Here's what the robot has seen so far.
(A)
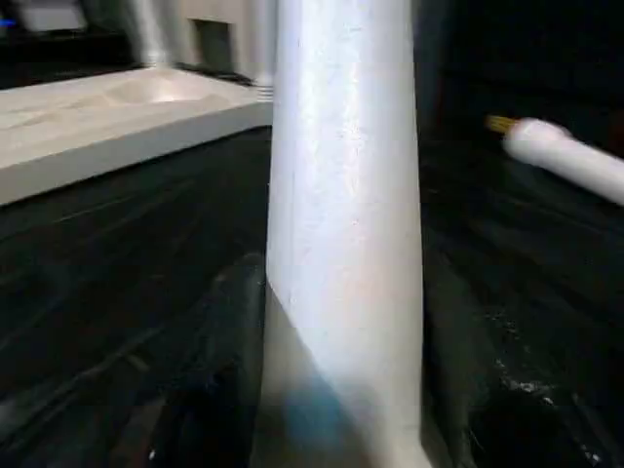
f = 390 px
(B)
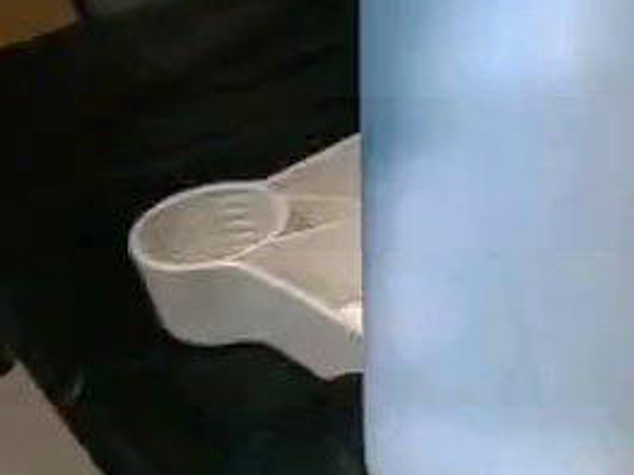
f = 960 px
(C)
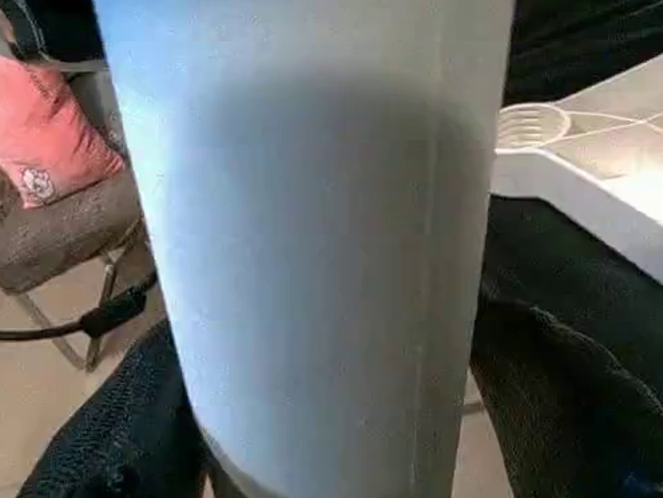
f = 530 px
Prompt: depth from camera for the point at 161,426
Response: 7.1 cm

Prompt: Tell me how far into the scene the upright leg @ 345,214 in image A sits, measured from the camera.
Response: 8.6 cm

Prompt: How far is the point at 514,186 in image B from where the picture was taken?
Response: 7.2 cm

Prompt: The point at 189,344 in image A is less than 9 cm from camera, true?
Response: yes

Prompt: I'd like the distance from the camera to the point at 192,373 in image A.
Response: 6.1 cm

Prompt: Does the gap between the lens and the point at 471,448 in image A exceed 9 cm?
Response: no

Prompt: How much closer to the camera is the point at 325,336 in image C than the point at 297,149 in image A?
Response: 2.9 cm

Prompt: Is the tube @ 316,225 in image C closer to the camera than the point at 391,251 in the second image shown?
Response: yes

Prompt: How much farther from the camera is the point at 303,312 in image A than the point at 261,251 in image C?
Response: 2.2 cm

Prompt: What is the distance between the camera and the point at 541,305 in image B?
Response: 7.1 cm

